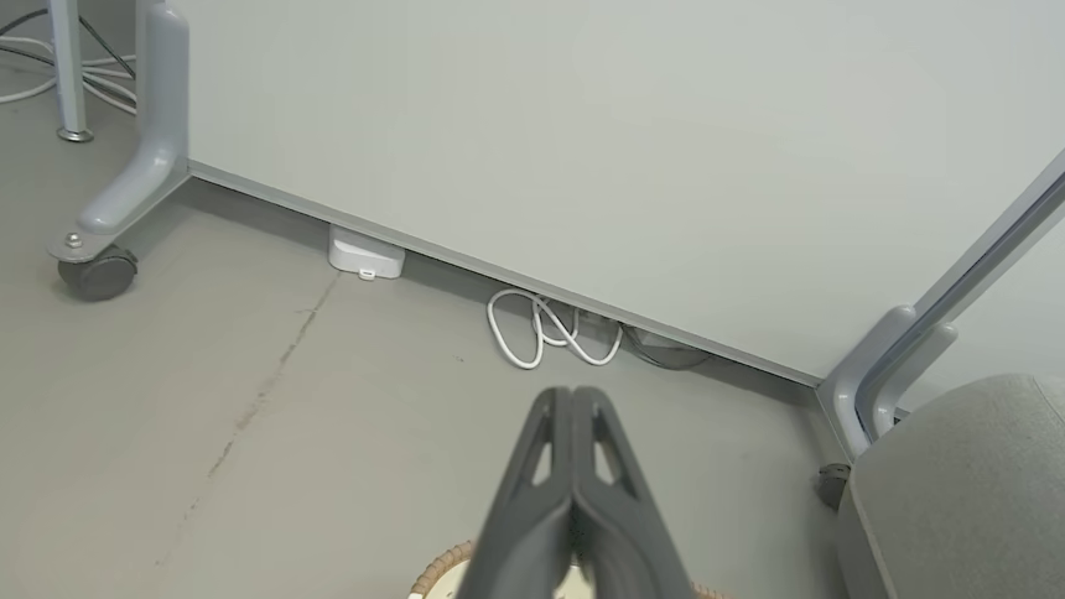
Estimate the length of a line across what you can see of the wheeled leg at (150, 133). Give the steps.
Actual size ~ 28.2 cm
Opposite edges: (81, 296), (189, 44)
Size in pixels = sqrt((189 - 81)**2 + (296 - 44)**2) = 274 px
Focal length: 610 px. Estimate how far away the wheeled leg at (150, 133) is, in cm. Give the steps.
Depth = focal length * actual size / size in pixels = 610 * 28.2 / 274 = 62.8 cm
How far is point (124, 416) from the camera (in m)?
0.533
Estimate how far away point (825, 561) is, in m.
0.767
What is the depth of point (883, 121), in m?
0.672
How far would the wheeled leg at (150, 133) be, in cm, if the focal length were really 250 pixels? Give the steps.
Depth = focal length * actual size / size in pixels = 250 * 28.2 / 274 = 25.7 cm
